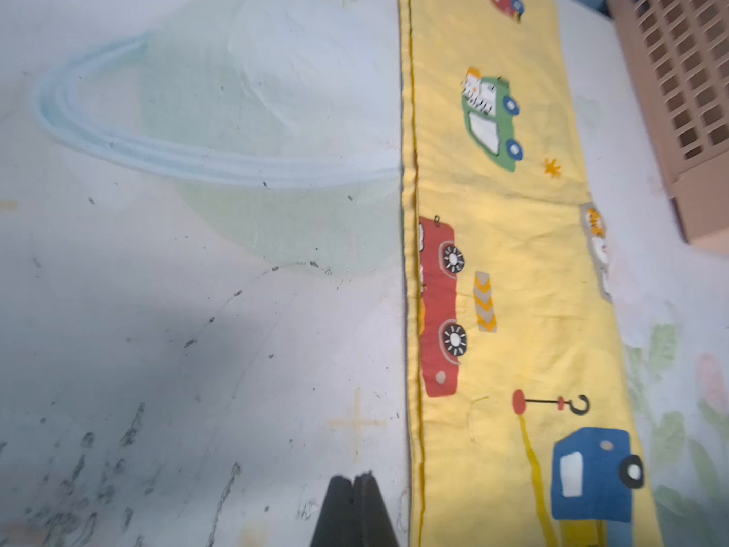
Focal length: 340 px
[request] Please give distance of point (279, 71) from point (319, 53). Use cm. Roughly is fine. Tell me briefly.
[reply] approx 3 cm
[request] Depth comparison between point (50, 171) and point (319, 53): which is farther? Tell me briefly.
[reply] Point (319, 53), I'd say.
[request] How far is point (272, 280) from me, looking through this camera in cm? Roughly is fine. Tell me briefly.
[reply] The camera is 17 cm from point (272, 280).
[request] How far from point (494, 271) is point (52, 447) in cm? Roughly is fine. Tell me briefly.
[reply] Around 24 cm.
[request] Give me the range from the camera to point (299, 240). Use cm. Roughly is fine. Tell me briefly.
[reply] 19 cm from the camera.
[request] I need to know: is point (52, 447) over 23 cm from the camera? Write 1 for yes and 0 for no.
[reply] 0
